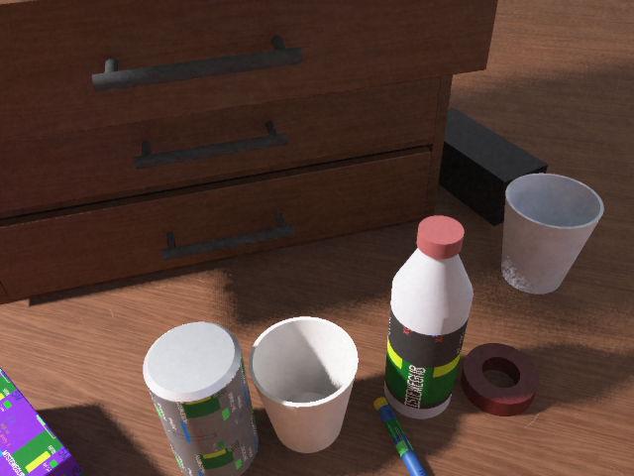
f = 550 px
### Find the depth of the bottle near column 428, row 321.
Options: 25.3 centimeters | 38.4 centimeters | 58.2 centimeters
38.4 centimeters

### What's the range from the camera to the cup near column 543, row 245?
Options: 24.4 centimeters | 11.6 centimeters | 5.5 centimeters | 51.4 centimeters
51.4 centimeters

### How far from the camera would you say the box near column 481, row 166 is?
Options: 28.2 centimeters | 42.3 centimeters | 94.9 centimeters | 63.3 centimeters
63.3 centimeters

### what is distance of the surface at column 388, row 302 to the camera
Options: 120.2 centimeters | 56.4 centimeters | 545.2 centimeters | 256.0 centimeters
56.4 centimeters

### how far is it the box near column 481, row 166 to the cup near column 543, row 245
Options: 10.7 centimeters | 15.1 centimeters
15.1 centimeters

